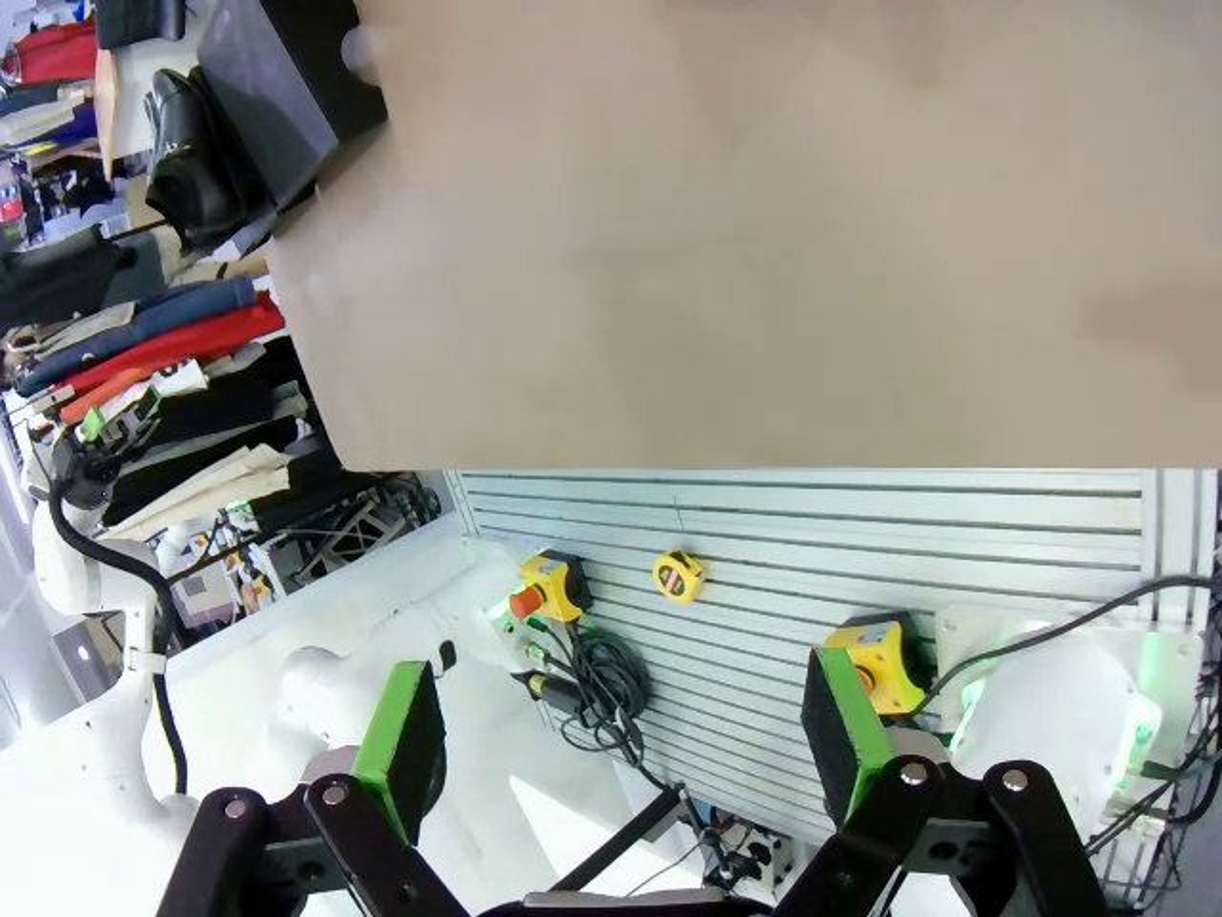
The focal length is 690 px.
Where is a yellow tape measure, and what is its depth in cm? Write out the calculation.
Position in the image: (676, 572)
Endpoints: (654, 564), (699, 586)
Span in pixels = sqrt((699 - 654)^2 + (586 - 564)^2) = 50 px
Real span ≈ 5.9 cm
Depth = focal length * real span / span in pixels = 690 * 5.9 / 50 = 81.4 cm
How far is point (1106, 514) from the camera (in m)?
0.415
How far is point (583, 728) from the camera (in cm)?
106.1
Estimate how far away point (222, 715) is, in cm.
163.8
